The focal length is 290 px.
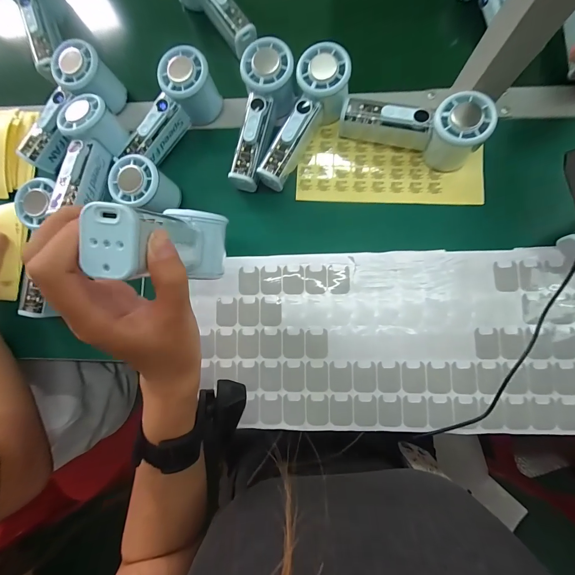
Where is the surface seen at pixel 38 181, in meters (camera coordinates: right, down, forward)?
(-0.274, -0.116, 0.318)

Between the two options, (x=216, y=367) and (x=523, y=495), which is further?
(x=523, y=495)

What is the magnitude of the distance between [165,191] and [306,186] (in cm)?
16.9

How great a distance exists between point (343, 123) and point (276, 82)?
0.085 m

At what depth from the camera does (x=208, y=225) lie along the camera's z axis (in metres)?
0.254

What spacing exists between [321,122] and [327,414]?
1.135 feet

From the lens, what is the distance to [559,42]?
0.330 m

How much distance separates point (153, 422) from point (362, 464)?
0.272m

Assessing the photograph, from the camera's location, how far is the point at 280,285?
343 millimetres

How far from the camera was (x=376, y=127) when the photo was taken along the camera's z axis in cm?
33.0

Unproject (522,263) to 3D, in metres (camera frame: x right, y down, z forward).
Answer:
(0.262, -0.027, 0.322)

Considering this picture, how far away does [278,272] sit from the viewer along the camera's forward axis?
344 mm

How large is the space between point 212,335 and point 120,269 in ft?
0.657

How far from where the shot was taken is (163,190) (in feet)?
1.119

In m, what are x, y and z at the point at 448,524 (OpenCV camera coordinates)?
(0.111, 0.162, 0.198)

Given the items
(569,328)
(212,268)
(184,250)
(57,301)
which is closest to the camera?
(57,301)

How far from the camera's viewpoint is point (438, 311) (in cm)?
32.7

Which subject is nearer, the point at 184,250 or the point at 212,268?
the point at 184,250

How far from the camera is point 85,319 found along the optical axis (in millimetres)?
158

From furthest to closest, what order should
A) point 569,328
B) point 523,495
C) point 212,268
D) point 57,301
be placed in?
point 523,495, point 569,328, point 212,268, point 57,301

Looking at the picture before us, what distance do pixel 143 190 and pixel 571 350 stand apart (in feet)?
1.613

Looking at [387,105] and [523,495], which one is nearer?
[387,105]

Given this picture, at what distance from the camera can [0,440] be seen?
0.924 ft
